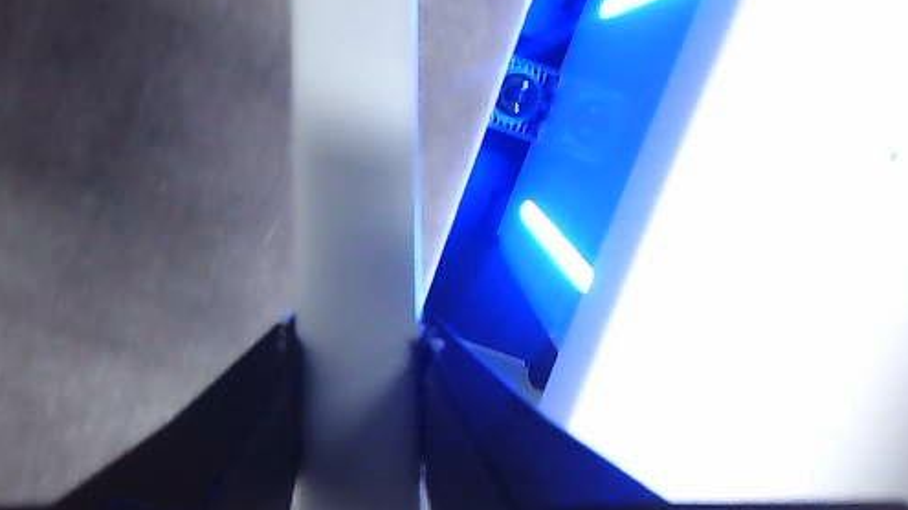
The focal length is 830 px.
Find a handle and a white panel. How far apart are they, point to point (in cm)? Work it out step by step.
Handle: at (354, 101), depth ~ 11.3 cm
White panel: at (786, 195), depth ~ 22.3 cm
Gap in the image plane ~ 11.5 cm
Depth gap = 22.3 - 11.3 = 11.0 cm
Straight-line distance = sqrt(gap in the image plane**2 + depth gap**2) = sqrt(11.5**2 + 11.0**2) = 15.9 cm
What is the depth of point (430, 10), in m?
0.209
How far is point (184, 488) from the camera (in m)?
0.082
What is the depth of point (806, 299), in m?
0.228
